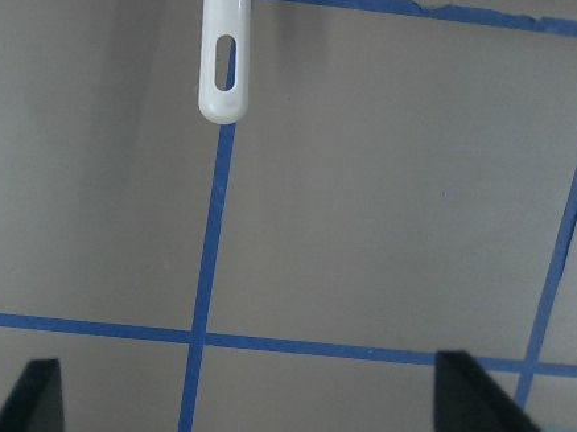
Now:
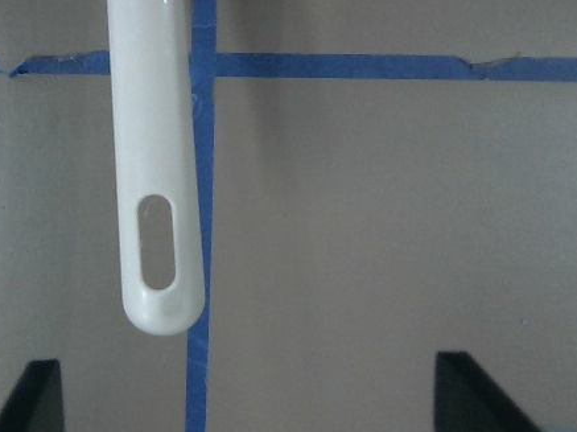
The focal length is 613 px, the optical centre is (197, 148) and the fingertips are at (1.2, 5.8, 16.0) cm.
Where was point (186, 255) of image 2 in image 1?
[241, 74]
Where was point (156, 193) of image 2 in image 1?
[229, 34]
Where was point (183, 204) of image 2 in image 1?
[243, 43]
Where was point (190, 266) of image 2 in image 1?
[243, 80]
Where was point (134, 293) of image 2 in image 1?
[207, 92]
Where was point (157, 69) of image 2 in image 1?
out of view
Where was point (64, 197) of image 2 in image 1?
[141, 70]
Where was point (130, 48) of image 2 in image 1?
out of view
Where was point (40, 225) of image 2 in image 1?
[121, 89]
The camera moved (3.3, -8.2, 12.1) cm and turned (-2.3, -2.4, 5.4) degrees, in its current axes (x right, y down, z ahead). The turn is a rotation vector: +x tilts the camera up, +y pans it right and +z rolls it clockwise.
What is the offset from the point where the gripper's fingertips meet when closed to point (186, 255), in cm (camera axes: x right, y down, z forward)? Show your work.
Match in image 1: (241, 74)
Lens distortion: small
Without the rotation = (241, 74) rotated by (2.3, 2.4, -5.4) degrees = (259, 44)
Disparity in y = 44 - 255 = -211 px
Pixels from centre = 44 - 148 = -104 px
Depth = (focal length * move down - pixels from centre * move ahead) / disparity = (613 * (-8.2) - (-104) * 12.1) / (-211) = (-5026.6 - (-1258.4)) / (-211) = -3768.2 / (-211) = 17.9 cm
Right of the camera = (x - centre x) * depth / focal length = (186 - 197) * 17.9 / 613 = -0.3 cm
Down from the camera = (y - centre y) * depth / focal length = (255 - 148) * 17.9 / 613 = 3.1 cm
Offset = (right, down, depth) - fingertips = (-0.3, 3.1, 17.9) - (1.2, 5.8, 16.0) = (-1.5, -2.7, 1.9) cm
Is that point where the fingertips would close? no
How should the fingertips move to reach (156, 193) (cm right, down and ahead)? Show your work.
Match in image 1: (229, 34)
Lens distortion: small
Without the rotation = (229, 34) rotated by (2.3, 2.4, -5.4) degrees = (243, 4)
Disparity in y = 4 - 193 = -189 px
Pixels from centre = 4 - 148 = -144 px
Depth = (focal length * move down - pixels from centre * move ahead) / disparity = (613 * (-8.2) - (-144) * 12.1) / (-189) = (-5026.6 - (-1742.4)) / (-189) = -3284.2 / (-189) = 17.4 cm
Right of the camera = (x - centre x) * depth / focal length = (156 - 197) * 17.4 / 613 = -1.2 cm
Down from the camera = (y - centre y) * depth / focal length = (193 - 148) * 17.4 / 613 = 1.3 cm
Offset = (right, down, depth) - fingertips = (-1.2, 1.3, 17.4) - (1.2, 5.8, 16.0) = (-2.4, -4.5, 1.4) cm
Is that point where the fingertips would close? no
